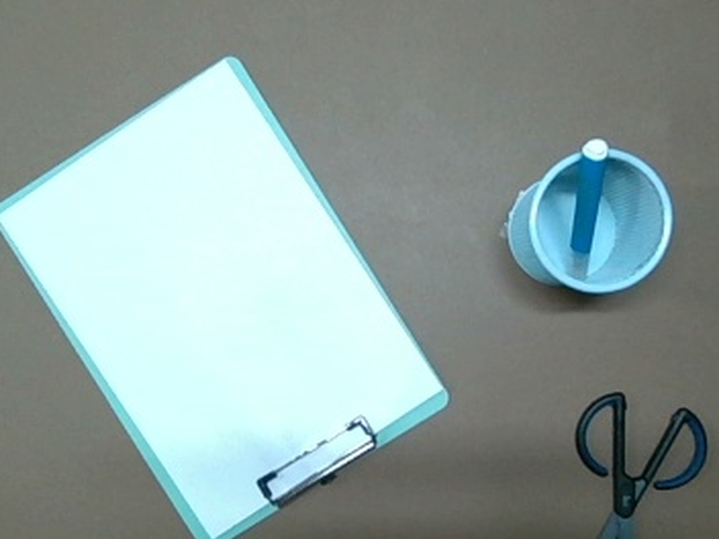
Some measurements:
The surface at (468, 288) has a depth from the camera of 59.2 cm.
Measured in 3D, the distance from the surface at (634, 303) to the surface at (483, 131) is 17.0 cm.
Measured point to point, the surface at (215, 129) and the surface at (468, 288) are 22.4 cm apart.
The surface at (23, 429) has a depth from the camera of 60.0 cm.
